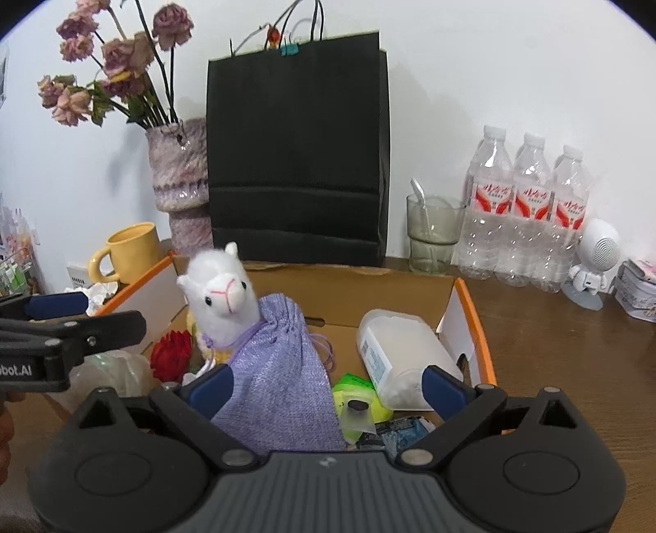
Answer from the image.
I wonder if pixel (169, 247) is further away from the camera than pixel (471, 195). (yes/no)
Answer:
Yes
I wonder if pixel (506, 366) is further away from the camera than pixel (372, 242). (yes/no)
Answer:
No
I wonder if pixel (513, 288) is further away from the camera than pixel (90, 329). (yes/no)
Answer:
Yes
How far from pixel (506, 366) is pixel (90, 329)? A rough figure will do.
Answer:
About 34 cm apart.
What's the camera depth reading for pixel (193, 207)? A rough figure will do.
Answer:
I'd estimate 45 cm.
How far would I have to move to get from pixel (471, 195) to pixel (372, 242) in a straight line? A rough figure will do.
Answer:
About 16 cm.
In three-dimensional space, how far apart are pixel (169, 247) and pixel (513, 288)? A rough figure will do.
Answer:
Roughly 60 cm.
